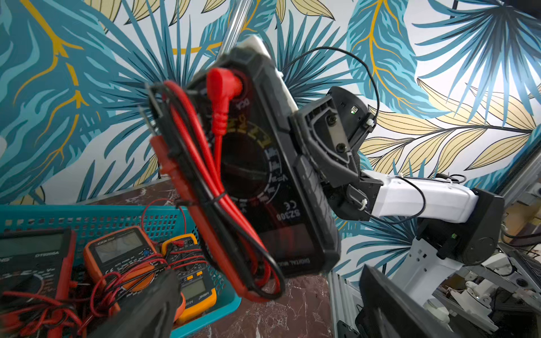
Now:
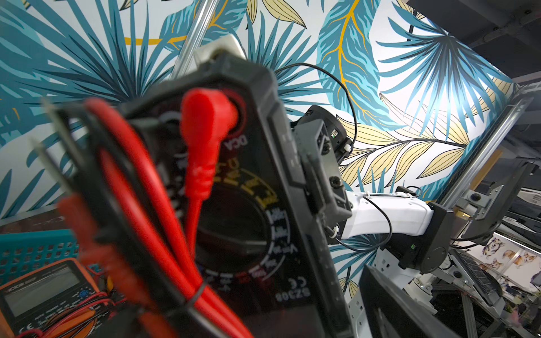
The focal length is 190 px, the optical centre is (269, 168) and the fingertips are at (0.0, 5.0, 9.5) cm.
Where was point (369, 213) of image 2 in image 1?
[402, 192]
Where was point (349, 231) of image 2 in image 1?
[380, 209]
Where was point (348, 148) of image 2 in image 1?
[370, 122]
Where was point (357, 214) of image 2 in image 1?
[388, 192]
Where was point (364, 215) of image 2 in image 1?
[396, 194]
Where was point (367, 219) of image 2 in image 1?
[399, 198]
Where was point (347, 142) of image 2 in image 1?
[369, 116]
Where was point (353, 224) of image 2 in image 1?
[384, 201]
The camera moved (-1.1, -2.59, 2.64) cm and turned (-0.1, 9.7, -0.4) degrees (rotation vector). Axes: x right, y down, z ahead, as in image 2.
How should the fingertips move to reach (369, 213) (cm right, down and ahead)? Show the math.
In image 1: (402, 192)
Lens distortion: small, but non-square pixels can throw off triangulation
Estimated depth ≈ 27.3 cm
Right of the camera ≈ 14.4 cm
Down from the camera ≈ 6.1 cm
From the fingertips = (right, down, depth) - fingertips = (14.4, 6.1, 27.3) - (0.0, 5.0, 9.5) = (14.4, 1.1, 17.8) cm
Would closing now pinch that exact spot? no
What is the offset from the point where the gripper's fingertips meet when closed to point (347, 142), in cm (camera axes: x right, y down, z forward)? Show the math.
In image 1: (369, 116)
Lens distortion: small, but non-square pixels can throw off triangulation
Estimated depth ≈ 23.2 cm
Right of the camera ≈ 9.5 cm
Down from the camera ≈ -3.0 cm
From the fingertips = (right, down, depth) - fingertips = (9.5, -3.0, 23.2) - (0.0, 5.0, 9.5) = (9.5, -8.0, 13.7) cm
Would closing now pinch that exact spot? no
